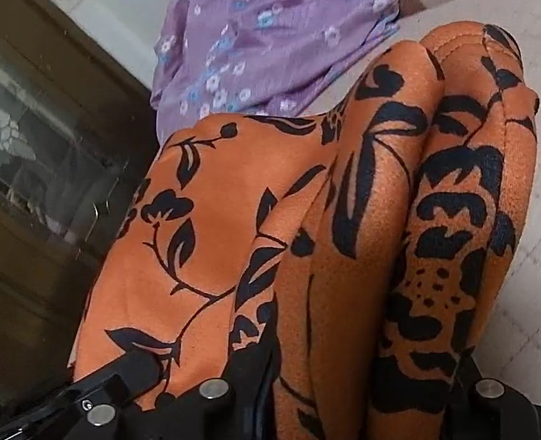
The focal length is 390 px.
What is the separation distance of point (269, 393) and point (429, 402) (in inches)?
1.37

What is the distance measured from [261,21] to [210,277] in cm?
44.3

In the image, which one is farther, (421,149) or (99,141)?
(99,141)

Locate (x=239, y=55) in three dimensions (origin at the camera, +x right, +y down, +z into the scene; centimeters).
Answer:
(-5.1, -23.0, 51.1)

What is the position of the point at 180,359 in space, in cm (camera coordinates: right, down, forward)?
(-4.2, 6.1, 16.1)

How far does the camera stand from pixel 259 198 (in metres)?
0.195

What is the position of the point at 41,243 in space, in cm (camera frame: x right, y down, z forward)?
(-64.2, 6.7, 93.2)

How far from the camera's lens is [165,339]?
0.169 metres

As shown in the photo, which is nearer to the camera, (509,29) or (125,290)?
(125,290)

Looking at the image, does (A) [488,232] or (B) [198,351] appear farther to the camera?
(B) [198,351]

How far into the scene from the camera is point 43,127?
965mm

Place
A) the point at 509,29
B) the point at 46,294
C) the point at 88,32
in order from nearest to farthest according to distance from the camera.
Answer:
the point at 509,29 → the point at 46,294 → the point at 88,32

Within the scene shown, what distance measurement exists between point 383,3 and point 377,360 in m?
0.498

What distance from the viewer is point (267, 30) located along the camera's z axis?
1.619 feet

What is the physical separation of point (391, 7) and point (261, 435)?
0.531 metres

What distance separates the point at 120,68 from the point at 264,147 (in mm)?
1136

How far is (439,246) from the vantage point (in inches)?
2.64

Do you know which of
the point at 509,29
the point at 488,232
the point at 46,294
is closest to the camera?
the point at 488,232

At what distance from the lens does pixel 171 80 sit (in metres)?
0.827

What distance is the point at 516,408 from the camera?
6.2 cm

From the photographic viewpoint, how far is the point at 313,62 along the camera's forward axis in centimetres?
46.3

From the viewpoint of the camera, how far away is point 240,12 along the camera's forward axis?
51.8 cm

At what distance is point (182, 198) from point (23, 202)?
0.952m
